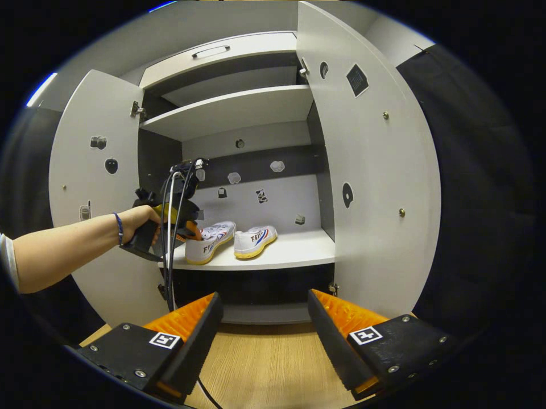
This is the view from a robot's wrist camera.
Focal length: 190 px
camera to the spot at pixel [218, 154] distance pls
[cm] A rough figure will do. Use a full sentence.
From the lens, the spot at pixel [218, 154] is about 67 cm away.
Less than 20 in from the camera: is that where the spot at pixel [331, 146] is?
Yep
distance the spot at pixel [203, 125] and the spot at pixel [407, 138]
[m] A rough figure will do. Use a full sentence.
The segment joining the spot at pixel [203, 125] and the spot at pixel [407, 138] has a length of 0.60 m.
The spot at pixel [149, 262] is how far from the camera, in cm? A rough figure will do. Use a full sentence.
Along the camera's viewing axis, the spot at pixel [149, 262] is 41 cm out.
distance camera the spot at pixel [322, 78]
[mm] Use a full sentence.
From where the picture was taken, the spot at pixel [322, 78] is about 252 mm away.
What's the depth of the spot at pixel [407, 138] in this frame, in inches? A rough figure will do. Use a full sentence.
The spot at pixel [407, 138] appears at a camera distance of 4 in.
